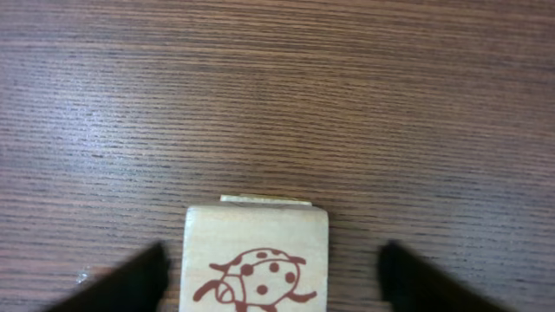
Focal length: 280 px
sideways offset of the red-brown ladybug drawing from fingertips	left: 0.3cm
